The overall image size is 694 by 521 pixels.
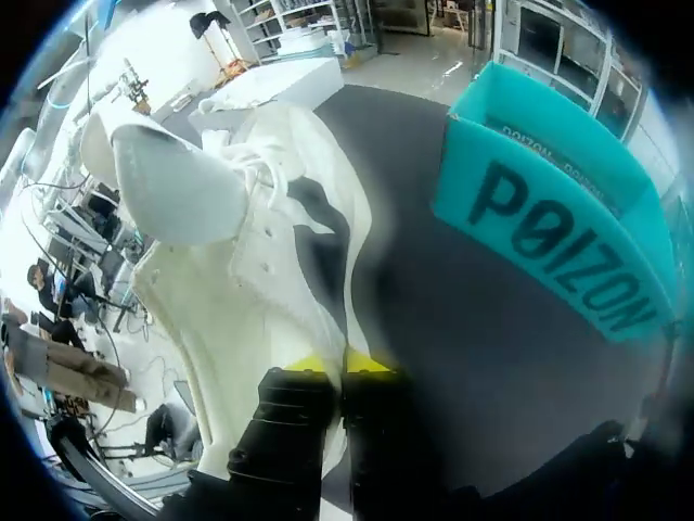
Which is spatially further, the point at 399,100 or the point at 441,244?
the point at 399,100

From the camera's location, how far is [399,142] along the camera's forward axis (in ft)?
1.175

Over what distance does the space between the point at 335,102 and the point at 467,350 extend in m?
0.568

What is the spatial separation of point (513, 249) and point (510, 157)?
0.409 feet

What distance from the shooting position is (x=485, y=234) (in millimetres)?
241

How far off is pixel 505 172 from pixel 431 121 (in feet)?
0.981

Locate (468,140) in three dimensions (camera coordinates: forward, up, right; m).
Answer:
(0.159, 0.109, 0.115)

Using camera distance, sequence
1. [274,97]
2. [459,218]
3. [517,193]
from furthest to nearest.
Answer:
1. [274,97]
2. [459,218]
3. [517,193]

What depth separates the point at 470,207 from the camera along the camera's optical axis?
0.745 feet

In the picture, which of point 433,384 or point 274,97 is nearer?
point 433,384

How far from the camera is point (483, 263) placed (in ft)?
0.817

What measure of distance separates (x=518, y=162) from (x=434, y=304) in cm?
17.8

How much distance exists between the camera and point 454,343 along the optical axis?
0.732 feet

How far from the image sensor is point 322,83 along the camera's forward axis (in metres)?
0.431

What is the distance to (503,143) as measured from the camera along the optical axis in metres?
0.134

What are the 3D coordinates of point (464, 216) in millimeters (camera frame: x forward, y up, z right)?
(246, 57, 152)

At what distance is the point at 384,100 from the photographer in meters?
0.427

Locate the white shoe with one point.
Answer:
(251,251)
